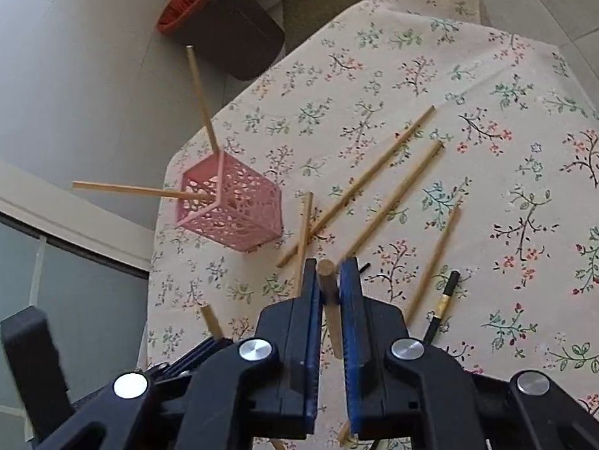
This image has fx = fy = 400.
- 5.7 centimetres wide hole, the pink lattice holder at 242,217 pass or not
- no
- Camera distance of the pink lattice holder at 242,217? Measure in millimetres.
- 411 millimetres
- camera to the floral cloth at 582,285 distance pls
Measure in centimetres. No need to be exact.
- 25 centimetres
